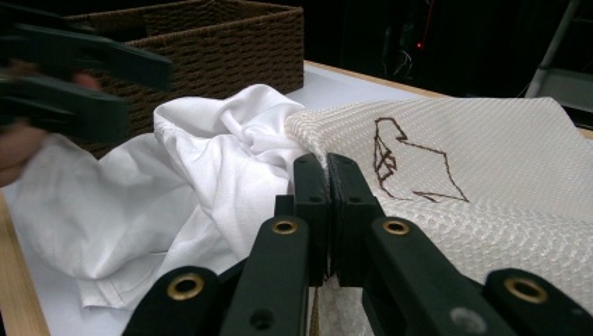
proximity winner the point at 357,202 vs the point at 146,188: point at 357,202
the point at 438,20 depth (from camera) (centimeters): 154
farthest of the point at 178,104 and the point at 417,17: point at 417,17
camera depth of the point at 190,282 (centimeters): 6
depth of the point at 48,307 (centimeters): 21
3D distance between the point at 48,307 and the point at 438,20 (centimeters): 181
